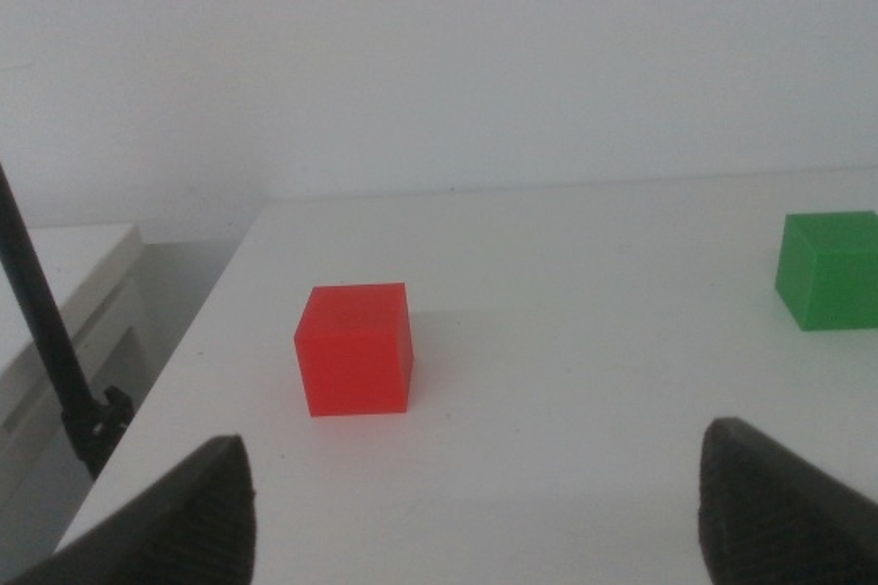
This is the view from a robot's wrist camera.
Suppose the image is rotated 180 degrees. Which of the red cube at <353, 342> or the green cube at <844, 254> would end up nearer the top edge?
the red cube
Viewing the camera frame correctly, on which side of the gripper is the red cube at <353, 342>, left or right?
left
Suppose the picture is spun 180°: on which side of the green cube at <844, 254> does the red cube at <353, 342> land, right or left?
right
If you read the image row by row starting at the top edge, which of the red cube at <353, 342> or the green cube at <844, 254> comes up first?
the green cube
